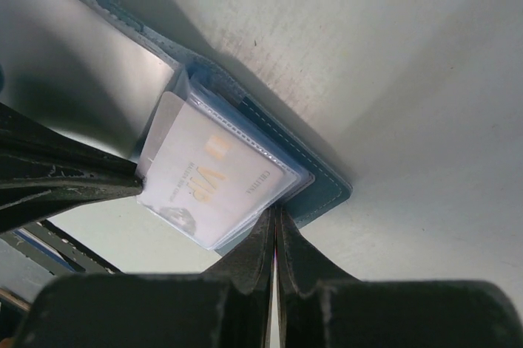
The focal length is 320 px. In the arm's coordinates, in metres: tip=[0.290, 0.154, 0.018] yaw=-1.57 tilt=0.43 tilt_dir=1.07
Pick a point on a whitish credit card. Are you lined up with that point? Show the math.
Whitish credit card: at (213, 180)
Going straight down, the gripper lands at: (280, 202)
Error right in the image: about -0.026 m
Error up in the image: about 0.018 m
Image right, in the arm's axes = (cos(yaw), sin(yaw)) = (cos(-1.57), sin(-1.57)) = (0.001, -1.000)
Image up, in the arm's axes = (-sin(yaw), cos(yaw)) = (1.000, 0.001)
Move = error right * image right + error up * image up = -0.026 * (0.001, -1.000) + 0.018 * (1.000, 0.001) = (0.018, 0.026) m
Target = tip + move = (0.290, 0.154) + (0.018, 0.026) = (0.308, 0.180) m
Length of the move = sqrt(0.018^2 + 0.026^2) = 0.032 m
Lined up (within 0.02 m)? 0.032 >= 0.02, so no
